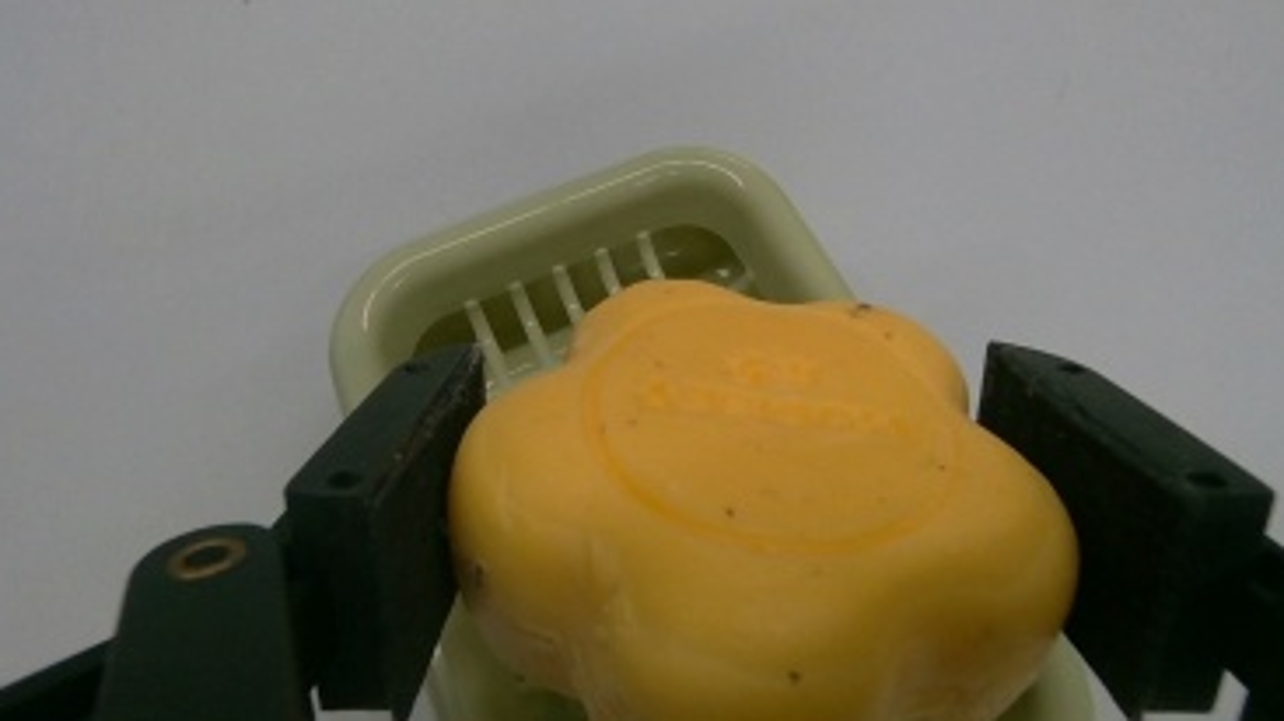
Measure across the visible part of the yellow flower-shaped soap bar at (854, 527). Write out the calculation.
Real span ~ 5.9 cm
Edges: (452, 518), (1071, 533)
Span in pixels = sqrt((1071 - 452)**2 + (533 - 518)**2) = 619 px
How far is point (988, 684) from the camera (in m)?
0.068
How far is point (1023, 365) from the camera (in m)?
0.087
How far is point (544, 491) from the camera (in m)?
0.068
